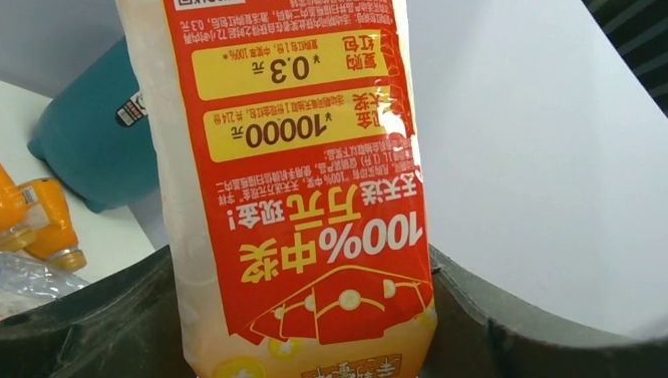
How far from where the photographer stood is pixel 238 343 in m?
0.084

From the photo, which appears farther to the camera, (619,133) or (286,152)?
(619,133)

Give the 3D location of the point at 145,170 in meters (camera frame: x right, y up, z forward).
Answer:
(-0.287, 0.027, 0.651)

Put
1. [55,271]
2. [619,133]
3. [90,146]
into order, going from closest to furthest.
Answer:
[55,271] → [90,146] → [619,133]

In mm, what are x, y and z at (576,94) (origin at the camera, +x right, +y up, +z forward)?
(437, 170, 792)

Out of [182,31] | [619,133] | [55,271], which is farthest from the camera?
[619,133]

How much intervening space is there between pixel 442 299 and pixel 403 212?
2.3 centimetres

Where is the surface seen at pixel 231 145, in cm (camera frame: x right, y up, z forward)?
(-1.9, 0.8, 8.0)

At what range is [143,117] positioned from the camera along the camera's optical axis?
59.5 centimetres

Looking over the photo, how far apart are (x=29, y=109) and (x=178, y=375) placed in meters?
0.755

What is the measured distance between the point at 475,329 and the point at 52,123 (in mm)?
693

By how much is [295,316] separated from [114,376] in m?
0.034

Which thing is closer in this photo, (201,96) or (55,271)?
(201,96)

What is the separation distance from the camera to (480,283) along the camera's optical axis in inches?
3.83

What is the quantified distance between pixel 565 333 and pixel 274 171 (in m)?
0.055

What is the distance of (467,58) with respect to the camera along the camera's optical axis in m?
0.790

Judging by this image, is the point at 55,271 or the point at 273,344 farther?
the point at 55,271

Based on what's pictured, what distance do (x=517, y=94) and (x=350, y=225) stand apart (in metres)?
0.800

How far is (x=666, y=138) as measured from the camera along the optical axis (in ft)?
2.604

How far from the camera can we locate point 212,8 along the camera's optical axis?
7.9cm

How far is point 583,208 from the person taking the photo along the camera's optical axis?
798mm

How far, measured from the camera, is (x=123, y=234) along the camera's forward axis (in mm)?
710

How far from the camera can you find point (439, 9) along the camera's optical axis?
2.557 feet
